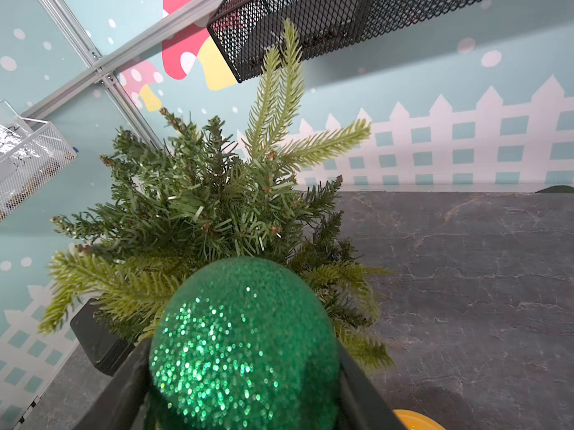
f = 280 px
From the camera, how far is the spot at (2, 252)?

53.1 centimeters from the camera.

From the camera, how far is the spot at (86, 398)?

50.7 centimeters from the camera.

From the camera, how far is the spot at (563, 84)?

42.9 centimeters from the camera.

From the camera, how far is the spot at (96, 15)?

59.5 centimeters from the camera.

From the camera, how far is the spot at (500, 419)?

34.2 centimeters from the camera.

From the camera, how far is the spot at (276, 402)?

7.4 centimeters from the camera.

